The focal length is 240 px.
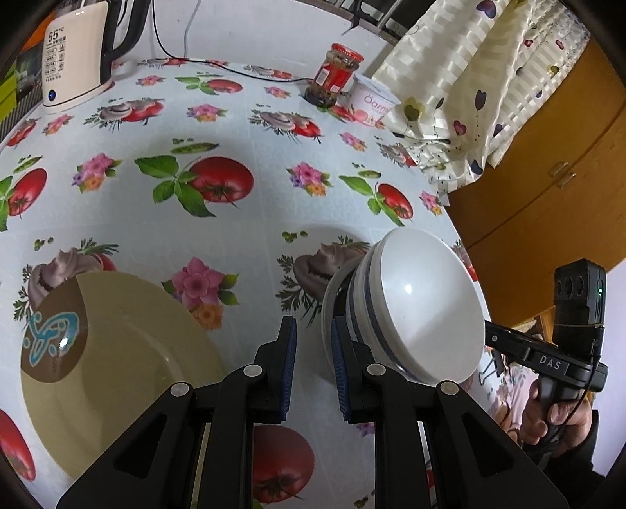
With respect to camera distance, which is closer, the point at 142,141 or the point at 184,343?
the point at 184,343

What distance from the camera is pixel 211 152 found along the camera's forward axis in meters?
0.23

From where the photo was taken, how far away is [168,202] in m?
0.18

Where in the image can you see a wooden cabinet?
[548, 176]

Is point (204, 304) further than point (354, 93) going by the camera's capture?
No

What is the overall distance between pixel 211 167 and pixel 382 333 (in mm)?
217

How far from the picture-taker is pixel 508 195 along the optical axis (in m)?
0.71

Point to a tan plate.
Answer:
[117,352]

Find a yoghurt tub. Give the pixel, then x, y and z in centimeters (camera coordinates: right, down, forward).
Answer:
[372,102], at (12.1, -32.2, 39.3)

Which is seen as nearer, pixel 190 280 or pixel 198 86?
pixel 190 280

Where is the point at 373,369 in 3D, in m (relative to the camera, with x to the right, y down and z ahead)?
(0.022, 0.037, 0.076)

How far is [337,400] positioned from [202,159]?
25.9 cm

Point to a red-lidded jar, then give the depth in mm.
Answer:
(333, 74), 334 mm

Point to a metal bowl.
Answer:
(327, 309)

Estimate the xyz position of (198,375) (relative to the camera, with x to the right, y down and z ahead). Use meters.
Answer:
(-0.065, 0.065, 0.119)

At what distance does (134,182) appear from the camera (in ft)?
0.56

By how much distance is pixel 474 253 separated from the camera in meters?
0.88

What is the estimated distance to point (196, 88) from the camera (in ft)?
0.92

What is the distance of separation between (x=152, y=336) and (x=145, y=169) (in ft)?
0.55

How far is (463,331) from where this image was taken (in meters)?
0.14

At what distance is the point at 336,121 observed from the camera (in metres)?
0.39

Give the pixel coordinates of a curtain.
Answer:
[470,78]

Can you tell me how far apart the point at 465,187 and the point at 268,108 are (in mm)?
955
